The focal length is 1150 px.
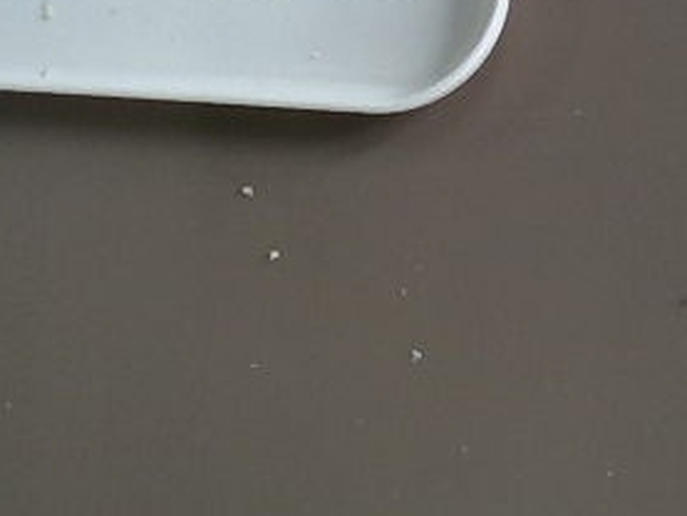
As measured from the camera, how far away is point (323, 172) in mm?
326

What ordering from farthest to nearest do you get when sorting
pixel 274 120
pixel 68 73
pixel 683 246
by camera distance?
pixel 68 73
pixel 274 120
pixel 683 246

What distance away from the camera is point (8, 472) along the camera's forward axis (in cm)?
36.1

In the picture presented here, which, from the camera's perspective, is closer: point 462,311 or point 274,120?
point 462,311

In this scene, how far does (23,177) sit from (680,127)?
0.658 ft

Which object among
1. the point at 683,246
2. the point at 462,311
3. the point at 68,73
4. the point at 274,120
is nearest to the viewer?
the point at 683,246

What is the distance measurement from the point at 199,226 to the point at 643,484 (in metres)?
0.145

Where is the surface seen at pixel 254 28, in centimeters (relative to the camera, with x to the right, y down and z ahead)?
(-2.6, -6.7, 33.5)

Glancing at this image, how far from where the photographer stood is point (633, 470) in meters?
0.288

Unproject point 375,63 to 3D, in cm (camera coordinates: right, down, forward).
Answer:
(0.9, -5.5, 32.0)

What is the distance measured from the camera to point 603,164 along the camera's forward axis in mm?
295

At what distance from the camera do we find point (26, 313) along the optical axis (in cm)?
36.2

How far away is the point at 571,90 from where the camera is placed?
29.9cm

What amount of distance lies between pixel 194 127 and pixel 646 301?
142 mm

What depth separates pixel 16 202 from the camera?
0.365 m

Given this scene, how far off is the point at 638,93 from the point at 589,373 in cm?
7.4

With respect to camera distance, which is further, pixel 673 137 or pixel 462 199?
pixel 462 199

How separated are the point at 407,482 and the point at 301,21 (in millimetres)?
133

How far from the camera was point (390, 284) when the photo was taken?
0.316 metres

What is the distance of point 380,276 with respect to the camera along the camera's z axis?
0.318 m

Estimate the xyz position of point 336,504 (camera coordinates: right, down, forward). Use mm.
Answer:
(-2, 67, 319)

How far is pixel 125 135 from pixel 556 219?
135mm

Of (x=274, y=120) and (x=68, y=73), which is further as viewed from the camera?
(x=68, y=73)
